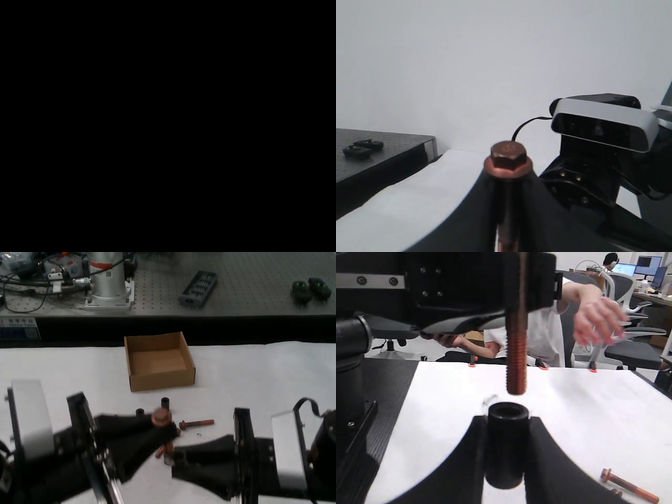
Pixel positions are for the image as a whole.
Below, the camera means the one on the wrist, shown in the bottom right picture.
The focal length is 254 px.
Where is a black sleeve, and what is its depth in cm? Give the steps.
Location: (507, 433)
Opposite edges: (504, 489), (510, 402)
Size in the image = sqrt((510 - 504)^2 + (489 - 402)^2) = 87 px
Physical size ≈ 3.8 cm
Distance from the camera = focal length * physical size / size in the image = 254 * 3.8 / 87 = 11.1 cm
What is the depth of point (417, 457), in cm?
34.0
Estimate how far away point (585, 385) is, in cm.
61.4
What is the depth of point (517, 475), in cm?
11.1
